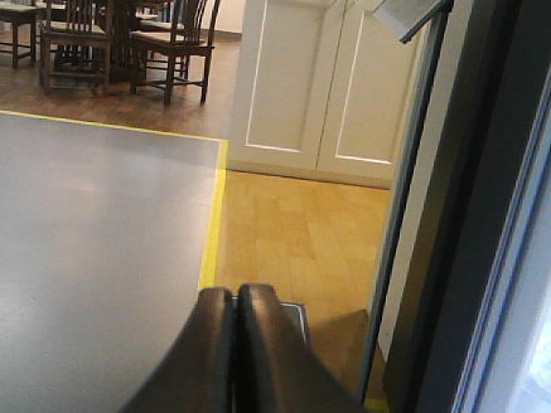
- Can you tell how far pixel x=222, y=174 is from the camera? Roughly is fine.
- 3.2 m
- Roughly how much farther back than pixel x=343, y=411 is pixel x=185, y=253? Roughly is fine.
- 2.2 m
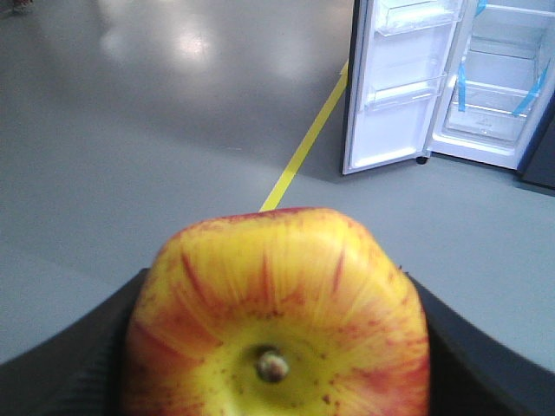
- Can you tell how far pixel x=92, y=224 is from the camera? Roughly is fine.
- 1.7 m
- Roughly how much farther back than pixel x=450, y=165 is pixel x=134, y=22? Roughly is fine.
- 1.2 m
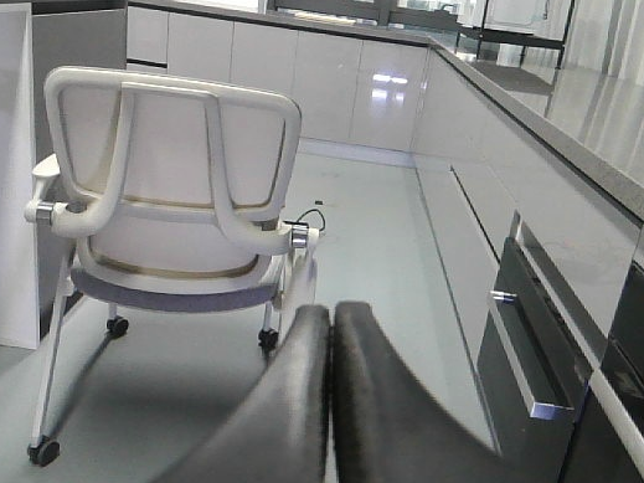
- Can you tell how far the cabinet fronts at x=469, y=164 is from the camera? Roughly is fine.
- 2.1 m
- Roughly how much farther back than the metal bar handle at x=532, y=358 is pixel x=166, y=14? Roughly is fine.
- 2.5 m
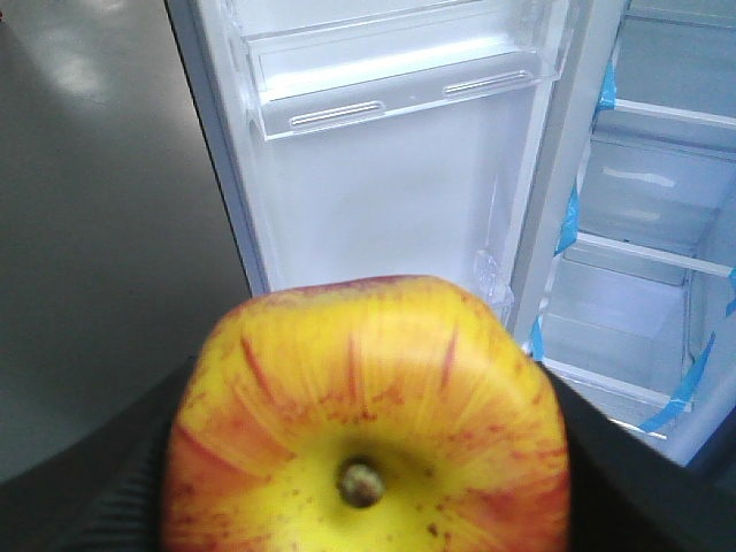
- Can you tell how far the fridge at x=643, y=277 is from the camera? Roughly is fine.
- 1.3 m
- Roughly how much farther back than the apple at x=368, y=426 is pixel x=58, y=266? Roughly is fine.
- 1.2 m
